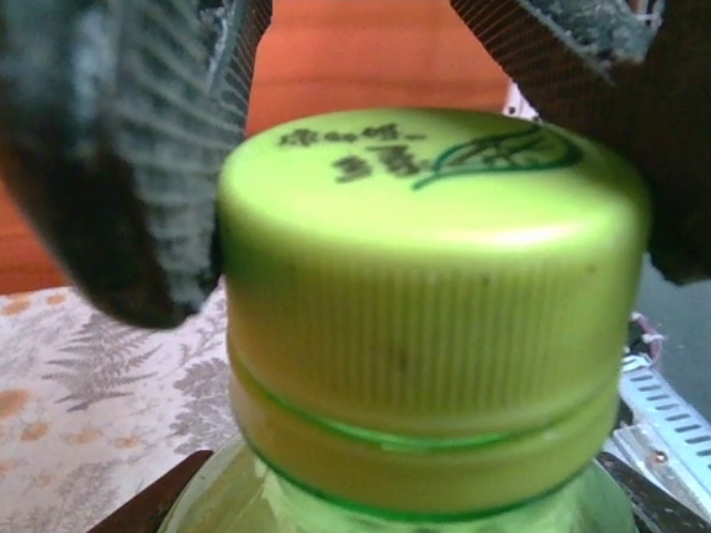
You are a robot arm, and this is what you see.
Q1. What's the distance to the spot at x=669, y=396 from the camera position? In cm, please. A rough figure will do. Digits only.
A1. 39

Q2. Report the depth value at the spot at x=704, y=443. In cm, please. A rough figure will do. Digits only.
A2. 35

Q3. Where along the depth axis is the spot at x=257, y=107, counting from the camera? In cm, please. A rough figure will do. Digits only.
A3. 64

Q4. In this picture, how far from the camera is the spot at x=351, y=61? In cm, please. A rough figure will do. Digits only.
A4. 63

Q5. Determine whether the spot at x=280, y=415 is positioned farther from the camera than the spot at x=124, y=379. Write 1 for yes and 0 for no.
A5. 0

